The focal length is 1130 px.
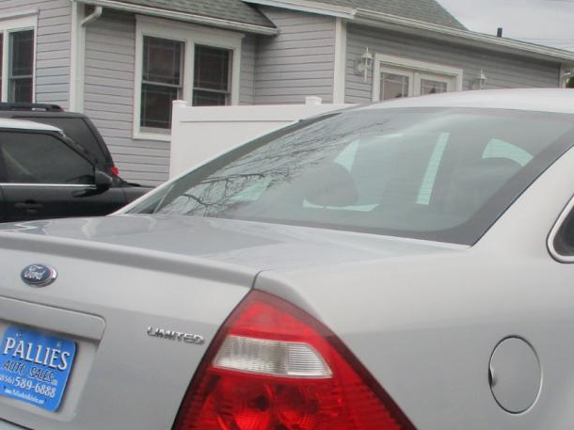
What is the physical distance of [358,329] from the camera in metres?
2.18

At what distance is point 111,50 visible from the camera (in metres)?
15.5

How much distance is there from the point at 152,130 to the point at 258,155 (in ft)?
41.4

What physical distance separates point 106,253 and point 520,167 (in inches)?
41.5

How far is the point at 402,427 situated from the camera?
7.16 feet

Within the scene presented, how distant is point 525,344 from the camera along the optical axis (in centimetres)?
239

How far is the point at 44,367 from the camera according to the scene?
2.55 meters

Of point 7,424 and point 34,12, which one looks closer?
point 7,424

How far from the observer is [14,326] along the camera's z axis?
2695 millimetres

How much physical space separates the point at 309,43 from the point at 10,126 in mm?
7451

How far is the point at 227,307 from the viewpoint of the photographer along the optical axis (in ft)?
7.34

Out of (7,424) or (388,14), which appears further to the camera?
(388,14)

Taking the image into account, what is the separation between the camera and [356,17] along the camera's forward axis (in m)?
15.7

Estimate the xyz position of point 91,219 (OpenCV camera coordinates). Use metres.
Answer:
(-0.52, 0.02, 3.13)

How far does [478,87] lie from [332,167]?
1542 cm

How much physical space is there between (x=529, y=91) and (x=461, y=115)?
1.18 feet

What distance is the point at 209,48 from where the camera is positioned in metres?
16.5

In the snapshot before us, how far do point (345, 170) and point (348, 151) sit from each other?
15cm

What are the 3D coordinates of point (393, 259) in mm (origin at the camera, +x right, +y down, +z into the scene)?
(225, 93, 2375)

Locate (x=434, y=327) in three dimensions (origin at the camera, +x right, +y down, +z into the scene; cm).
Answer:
(30, 23, 227)
